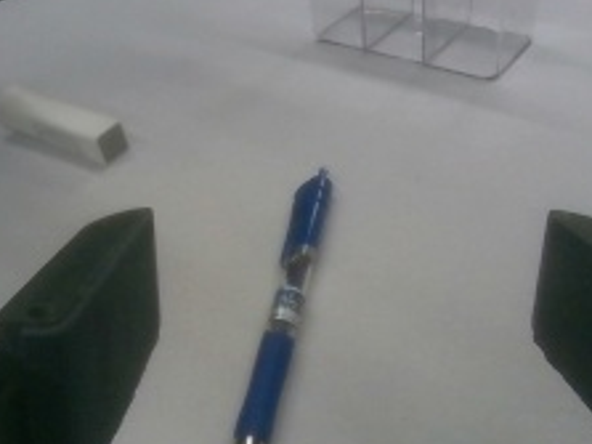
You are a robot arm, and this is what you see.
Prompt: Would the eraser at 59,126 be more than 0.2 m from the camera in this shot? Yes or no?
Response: yes

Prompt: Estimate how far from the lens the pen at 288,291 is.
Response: Depth: 0.217 m.

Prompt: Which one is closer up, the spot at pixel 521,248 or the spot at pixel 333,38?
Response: The spot at pixel 521,248 is closer to the camera.

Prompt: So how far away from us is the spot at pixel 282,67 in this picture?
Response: Looks like 0.359 m.

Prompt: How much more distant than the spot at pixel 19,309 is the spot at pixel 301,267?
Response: Just about 0.161 m.

